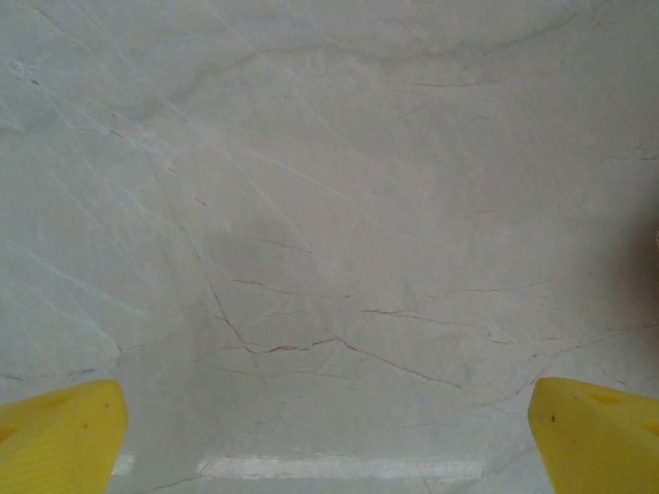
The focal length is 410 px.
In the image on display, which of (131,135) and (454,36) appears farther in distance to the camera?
(454,36)

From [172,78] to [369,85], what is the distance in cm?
7.8

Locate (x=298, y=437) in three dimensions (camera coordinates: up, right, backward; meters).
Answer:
(-0.076, -0.010, -0.161)

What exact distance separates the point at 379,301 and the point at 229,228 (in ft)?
0.221

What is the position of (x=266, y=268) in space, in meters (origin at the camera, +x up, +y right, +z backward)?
(-0.008, -0.023, -0.159)

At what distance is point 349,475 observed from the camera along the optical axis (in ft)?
0.541

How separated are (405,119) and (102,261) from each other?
0.433ft

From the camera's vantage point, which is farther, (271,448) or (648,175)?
(648,175)

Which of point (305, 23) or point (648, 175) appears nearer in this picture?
point (305, 23)

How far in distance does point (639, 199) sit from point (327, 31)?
0.544ft

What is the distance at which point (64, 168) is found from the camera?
146mm

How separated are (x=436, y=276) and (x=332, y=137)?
7.3 cm

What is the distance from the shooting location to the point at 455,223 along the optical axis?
17.4 centimetres

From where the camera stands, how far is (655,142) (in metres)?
0.193

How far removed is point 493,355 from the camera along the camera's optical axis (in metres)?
0.177

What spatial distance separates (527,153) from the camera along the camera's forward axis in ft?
0.593

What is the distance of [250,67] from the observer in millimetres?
159

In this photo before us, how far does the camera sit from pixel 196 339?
154 mm

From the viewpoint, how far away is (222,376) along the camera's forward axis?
156 millimetres

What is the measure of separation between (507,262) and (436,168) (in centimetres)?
5.3

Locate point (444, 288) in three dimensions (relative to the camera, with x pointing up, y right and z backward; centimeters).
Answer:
(-1.7, 5.2, -17.3)
